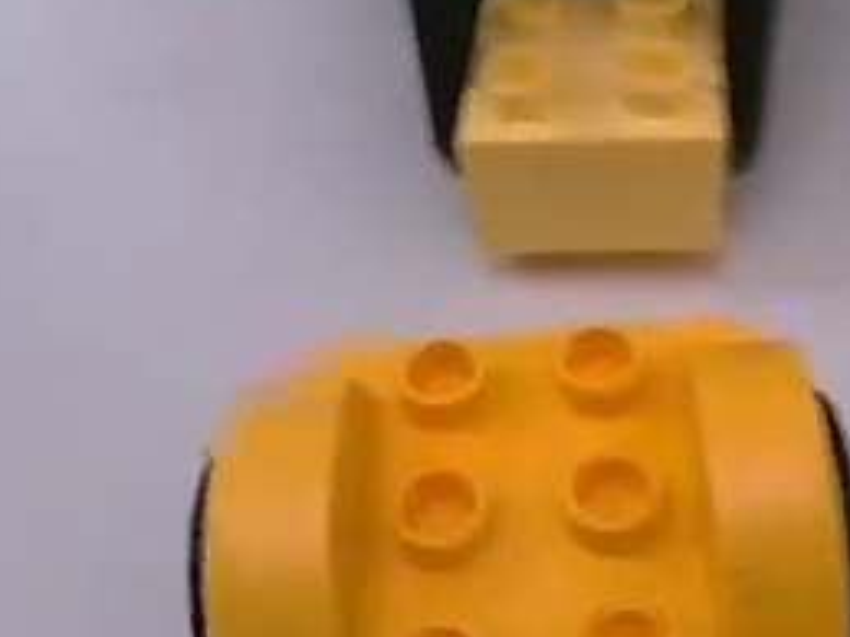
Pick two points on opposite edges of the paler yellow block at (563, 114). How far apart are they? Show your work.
True size ~ 3.3 cm
Edges: (461, 114), (726, 114)
Apparent size = 726 - 461 = 265 px
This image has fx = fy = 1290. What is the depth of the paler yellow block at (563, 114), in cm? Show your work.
Depth = focal length * true size / apparent size = 1290 * 3.3 / 265 = 16.1 cm
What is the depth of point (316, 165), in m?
0.191
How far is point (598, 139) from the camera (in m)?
0.155
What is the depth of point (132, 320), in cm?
17.1
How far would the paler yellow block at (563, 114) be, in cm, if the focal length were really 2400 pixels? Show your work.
Depth = focal length * true size / apparent size = 2400 * 3.3 / 265 = 29.9 cm
